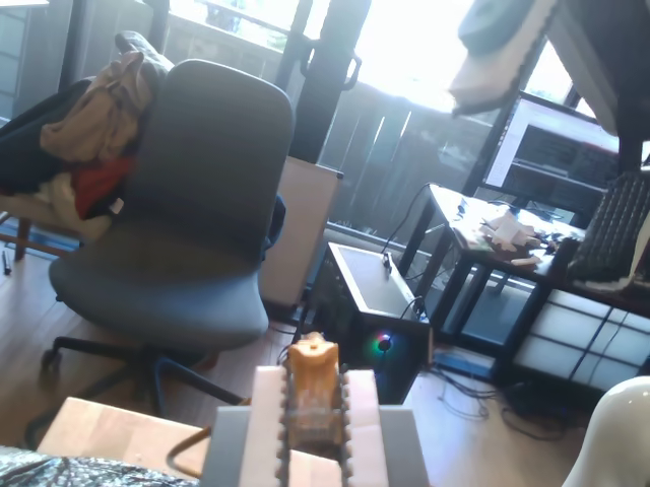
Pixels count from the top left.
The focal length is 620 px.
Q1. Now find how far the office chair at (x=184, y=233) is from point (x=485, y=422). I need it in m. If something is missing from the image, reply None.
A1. 1.45 m

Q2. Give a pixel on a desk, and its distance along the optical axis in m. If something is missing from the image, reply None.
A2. (x=488, y=233), 1.94 m

